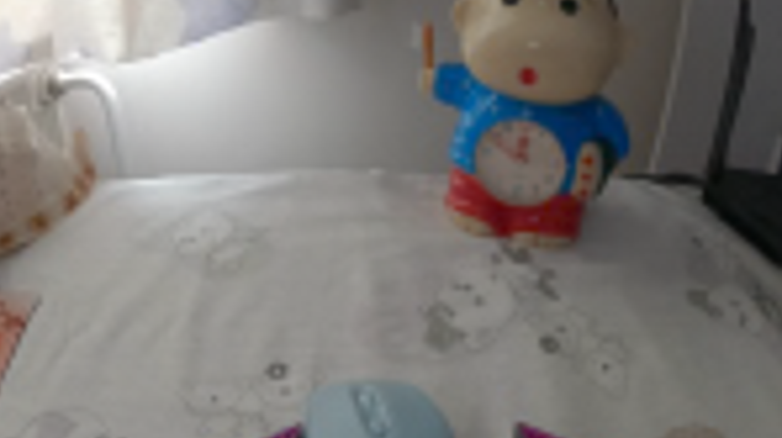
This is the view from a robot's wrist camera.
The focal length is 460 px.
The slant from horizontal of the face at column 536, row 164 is 88°.
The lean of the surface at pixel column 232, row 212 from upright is 90°.
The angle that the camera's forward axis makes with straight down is 58°.
